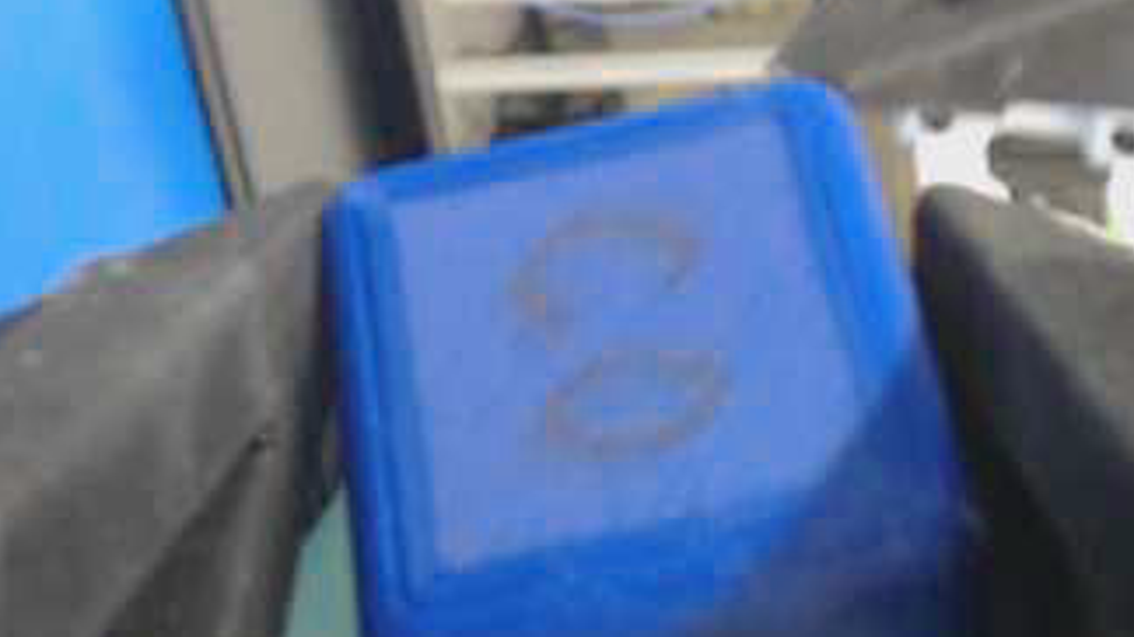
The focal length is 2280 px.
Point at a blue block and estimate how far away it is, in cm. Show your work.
Pixel: (663, 512)
Edges: (360, 561), (947, 428)
Apparent span = √((947 - 360)² + (561 - 428)²) = 602 px
True span ≈ 3.6 cm
Distance from the camera = focal length · true span / apparent span = 2280 · 3.6 / 602 = 13.6 cm
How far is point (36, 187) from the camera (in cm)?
65.2
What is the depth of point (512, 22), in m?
2.787
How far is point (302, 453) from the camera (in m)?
0.145
